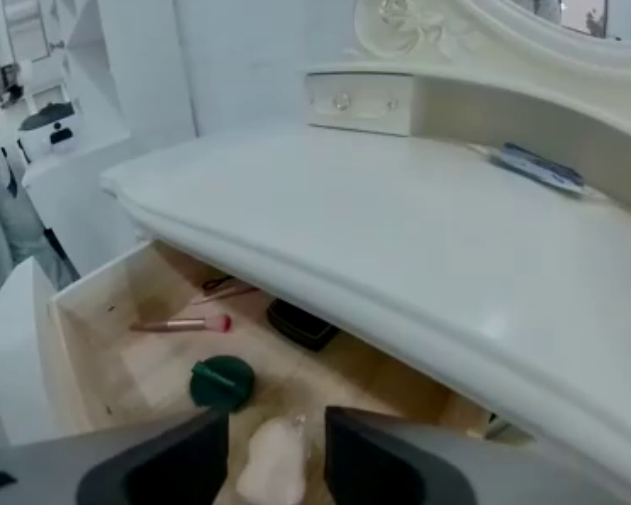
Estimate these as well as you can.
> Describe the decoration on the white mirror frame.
The frame has raised, carved floral or leafy scrollwork.
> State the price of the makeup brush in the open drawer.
Can't tell from the photo.
> Estimate the camera's range to the green round compact at (221, 380).
0.176 metres
> How far from the camera would you say the surface at (465, 299) is?
0.095 metres
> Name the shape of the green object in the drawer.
Round.
> How far back is the black compact at (304, 326) relative to the surface at (318, 422), as seen by the camera?
0.056 metres
> What distance is the pink brush at (177, 326) from the camera at?
0.226 metres
